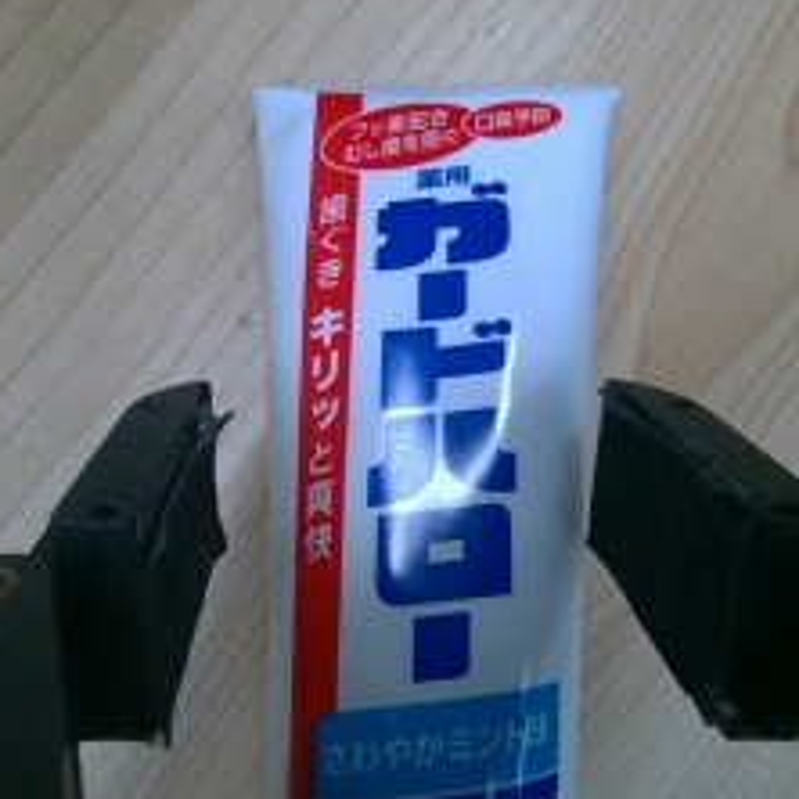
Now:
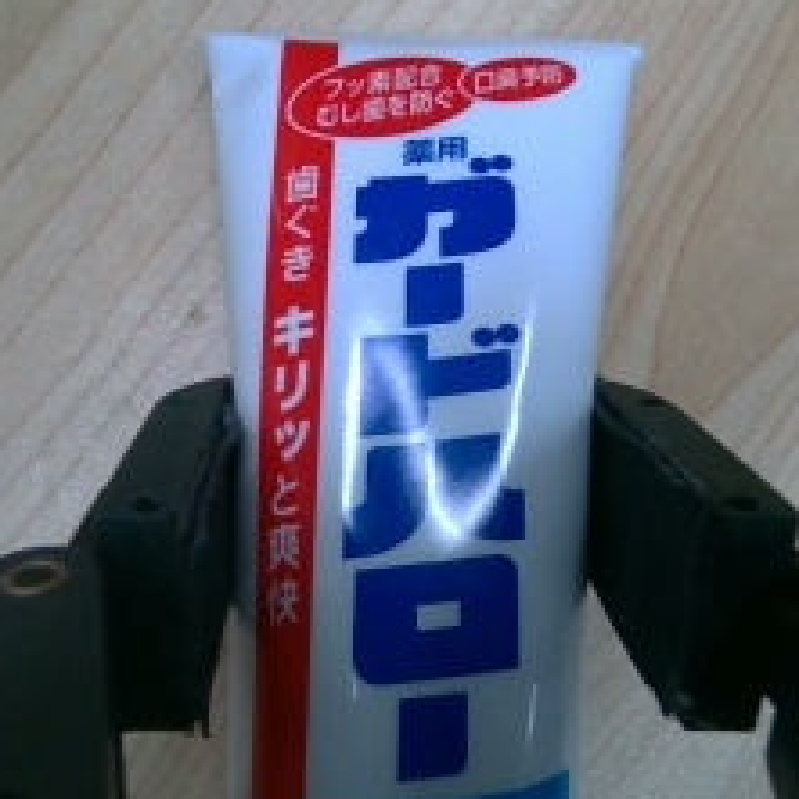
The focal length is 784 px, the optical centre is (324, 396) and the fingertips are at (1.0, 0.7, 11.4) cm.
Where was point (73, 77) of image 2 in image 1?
[143, 127]
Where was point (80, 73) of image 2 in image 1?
[149, 124]
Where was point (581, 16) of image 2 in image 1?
[571, 64]
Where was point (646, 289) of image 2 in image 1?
[632, 294]
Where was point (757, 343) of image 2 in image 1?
[732, 340]
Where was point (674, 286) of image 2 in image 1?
[657, 290]
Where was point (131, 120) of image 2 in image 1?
[191, 161]
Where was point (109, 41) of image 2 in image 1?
[173, 96]
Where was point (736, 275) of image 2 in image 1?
[712, 280]
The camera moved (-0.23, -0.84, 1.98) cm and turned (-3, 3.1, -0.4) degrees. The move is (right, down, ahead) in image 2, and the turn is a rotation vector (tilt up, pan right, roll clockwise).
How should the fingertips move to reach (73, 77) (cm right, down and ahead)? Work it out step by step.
Match in image 1: (143, 127)
Lens distortion: small
Without the rotation = (143, 127) rotated by (3, -3.1, 0.4) degrees = (96, 75)
Parallax in x = 96 − 73 = 23 px
Pixels from centre = 96 − 324 = -228 px
Depth = (focal length × move right − pixels from centre × move ahead) / parallax = (784 × (-0.23) − (-228) × 1.98) / 23 = (-180.32 − (-451.44)) / 23 = 271.12 / 23 = 11.8 cm
Right of the camera = (x − centre x) × depth / focal length = (73 − 324) × 11.8 / 784 = -3.8 cm
Down from the camera = (y − centre y) × depth / focal length = (77 − 396) × 11.8 / 784 = -4.8 cm
Offset = (right, down, depth) − fingertips = (-3.8, -4.8, 11.8) − (1.0, 0.7, 11.4) = (-4.8, -5.5, 0.4) cm
Between the fingers? no
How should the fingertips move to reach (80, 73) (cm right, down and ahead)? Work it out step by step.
Match in image 1: (149, 124)
Lens distortion: small
Without the rotation = (149, 124) rotated by (3, -3.1, 0.4) degrees = (102, 72)
Parallax in x = 102 − 80 = 22 px
Pixels from centre = 102 − 324 = -222 px
Depth = (focal length × move right − pixels from centre × move ahead) / parallax = (784 × (-0.23) − (-222) × 1.98) / 22 = (-180.32 − (-439.56)) / 22 = 259.24 / 22 = 11.8 cm
Right of the camera = (x − centre x) × depth / focal length = (80 − 324) × 11.8 / 784 = -3.7 cm
Down from the camera = (y − centre y) × depth / focal length = (73 − 396) × 11.8 / 784 = -4.9 cm
Offset = (right, down, depth) − fingertips = (-3.7, -4.9, 11.8) − (1.0, 0.7, 11.4) = (-4.7, -5.6, 0.4) cm
Between the fingers? no
